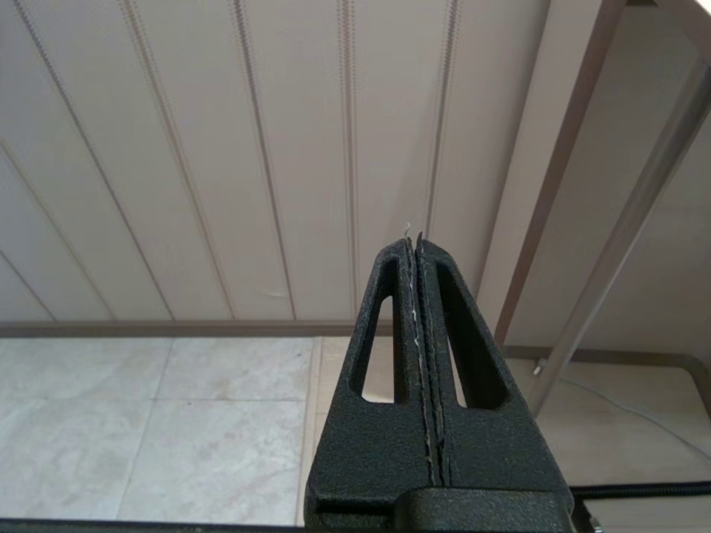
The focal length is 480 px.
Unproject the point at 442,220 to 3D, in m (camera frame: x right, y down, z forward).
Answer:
(0.144, -0.075, 0.798)

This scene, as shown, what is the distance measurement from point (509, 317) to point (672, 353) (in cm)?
52.8

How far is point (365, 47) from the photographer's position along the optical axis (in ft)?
1.97

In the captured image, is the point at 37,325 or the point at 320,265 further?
the point at 37,325

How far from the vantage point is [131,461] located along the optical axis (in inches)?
33.83

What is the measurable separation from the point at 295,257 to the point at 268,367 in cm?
25.1

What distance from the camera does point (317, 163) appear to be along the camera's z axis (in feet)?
2.39

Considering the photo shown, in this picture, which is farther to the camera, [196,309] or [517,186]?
[196,309]

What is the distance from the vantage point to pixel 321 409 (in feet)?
3.08

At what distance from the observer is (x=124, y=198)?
0.78 metres

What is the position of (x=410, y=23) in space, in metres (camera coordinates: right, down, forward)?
(0.066, -0.290, 0.578)

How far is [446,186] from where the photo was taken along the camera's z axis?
745mm

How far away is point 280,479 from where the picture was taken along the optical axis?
827mm

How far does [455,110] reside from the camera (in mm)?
654

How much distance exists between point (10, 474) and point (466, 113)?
971 mm

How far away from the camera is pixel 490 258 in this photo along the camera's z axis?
0.78 meters

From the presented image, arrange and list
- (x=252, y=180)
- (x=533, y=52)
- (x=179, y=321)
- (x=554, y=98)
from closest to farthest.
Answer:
1. (x=554, y=98)
2. (x=533, y=52)
3. (x=252, y=180)
4. (x=179, y=321)

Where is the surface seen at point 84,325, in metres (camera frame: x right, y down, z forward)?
(-0.567, 0.124, 1.025)

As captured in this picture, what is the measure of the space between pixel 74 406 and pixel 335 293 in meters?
0.54

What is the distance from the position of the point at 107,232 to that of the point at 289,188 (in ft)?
1.09

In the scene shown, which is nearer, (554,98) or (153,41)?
(554,98)

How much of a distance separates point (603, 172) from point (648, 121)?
0.09 metres

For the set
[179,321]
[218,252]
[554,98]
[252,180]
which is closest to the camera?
[554,98]
